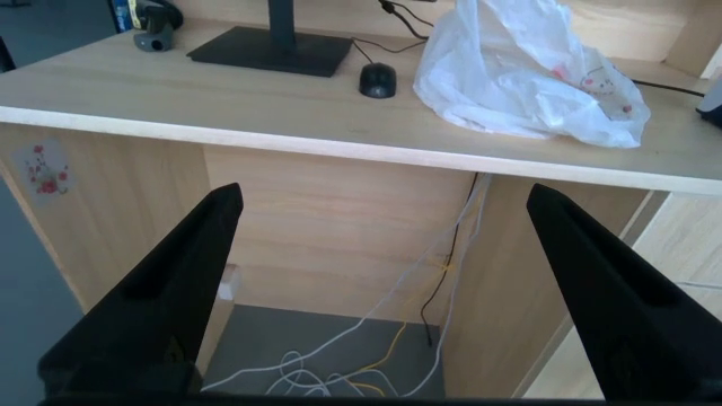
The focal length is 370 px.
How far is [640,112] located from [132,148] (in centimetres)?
77.8

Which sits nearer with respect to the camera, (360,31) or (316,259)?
(360,31)

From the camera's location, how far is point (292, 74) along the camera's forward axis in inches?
20.96

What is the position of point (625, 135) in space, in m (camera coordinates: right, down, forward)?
(0.277, -0.075, 0.370)

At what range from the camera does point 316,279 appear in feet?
3.79

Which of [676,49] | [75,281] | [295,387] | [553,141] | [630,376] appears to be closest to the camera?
[630,376]

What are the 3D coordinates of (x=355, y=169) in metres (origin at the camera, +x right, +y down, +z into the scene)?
(0.001, -0.097, 0.918)

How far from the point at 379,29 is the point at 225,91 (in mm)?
402

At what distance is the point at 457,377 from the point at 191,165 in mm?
881

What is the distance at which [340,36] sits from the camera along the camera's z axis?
719 millimetres

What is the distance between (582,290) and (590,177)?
370 mm

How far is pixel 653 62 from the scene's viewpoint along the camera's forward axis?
2.410ft

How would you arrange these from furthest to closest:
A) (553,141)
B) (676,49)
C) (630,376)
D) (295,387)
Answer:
(295,387), (676,49), (553,141), (630,376)

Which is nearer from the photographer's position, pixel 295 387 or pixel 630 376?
pixel 630 376

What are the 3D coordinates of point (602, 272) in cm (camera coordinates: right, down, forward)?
(6.1, 1.6, 8.9)

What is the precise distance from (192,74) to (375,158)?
300 millimetres

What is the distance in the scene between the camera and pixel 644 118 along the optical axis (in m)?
0.40

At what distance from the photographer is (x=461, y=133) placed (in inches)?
16.93

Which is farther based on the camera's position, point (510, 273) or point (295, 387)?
point (295, 387)

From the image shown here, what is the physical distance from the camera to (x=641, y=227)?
44.4cm

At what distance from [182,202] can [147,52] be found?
373mm

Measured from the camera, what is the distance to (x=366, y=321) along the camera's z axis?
1205mm

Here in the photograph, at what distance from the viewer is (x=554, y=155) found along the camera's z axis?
40.9 cm
